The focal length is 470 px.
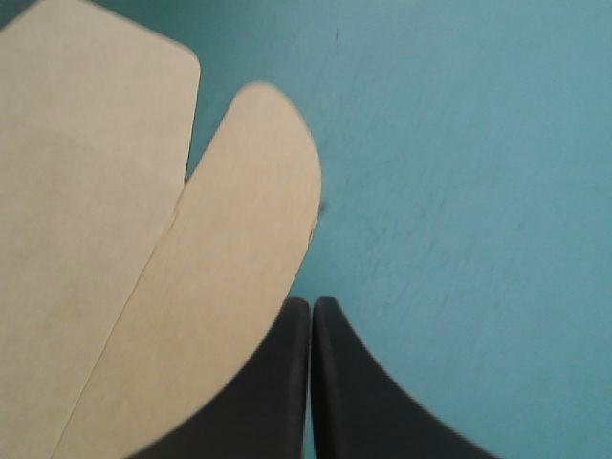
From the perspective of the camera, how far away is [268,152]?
358 millimetres

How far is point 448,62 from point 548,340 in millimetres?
226

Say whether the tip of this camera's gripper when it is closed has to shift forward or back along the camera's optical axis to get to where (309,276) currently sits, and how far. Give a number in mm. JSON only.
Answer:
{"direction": "forward", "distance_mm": 222}

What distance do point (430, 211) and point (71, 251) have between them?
0.859 ft

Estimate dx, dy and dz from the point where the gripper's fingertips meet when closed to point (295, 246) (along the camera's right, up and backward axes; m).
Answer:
(-0.008, 0.003, -0.225)

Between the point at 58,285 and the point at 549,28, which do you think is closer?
the point at 58,285

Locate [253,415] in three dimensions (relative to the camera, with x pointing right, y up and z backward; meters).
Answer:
(-0.007, -0.031, -0.070)

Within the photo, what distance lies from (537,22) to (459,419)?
317mm

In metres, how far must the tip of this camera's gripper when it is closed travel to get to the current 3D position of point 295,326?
0.02

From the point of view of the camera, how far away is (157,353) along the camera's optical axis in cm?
32.8

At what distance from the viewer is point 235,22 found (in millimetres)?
373

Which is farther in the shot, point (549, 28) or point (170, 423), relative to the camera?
point (549, 28)

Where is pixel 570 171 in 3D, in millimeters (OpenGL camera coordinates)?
(207, 28, -373)

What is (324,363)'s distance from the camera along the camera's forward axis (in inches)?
3.46

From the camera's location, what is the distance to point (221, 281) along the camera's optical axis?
339 mm

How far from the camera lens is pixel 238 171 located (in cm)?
35.3

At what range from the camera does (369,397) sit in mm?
76

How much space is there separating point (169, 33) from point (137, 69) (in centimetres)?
3.8

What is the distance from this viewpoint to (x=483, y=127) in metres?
0.37

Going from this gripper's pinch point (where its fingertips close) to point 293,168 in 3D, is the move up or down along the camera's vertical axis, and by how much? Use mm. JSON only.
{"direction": "up", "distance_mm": 61}

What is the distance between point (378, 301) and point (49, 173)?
0.832 ft

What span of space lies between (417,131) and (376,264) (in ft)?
0.36

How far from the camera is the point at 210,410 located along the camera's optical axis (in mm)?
71

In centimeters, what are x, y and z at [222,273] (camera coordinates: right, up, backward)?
(-5.9, -4.8, -34.0)
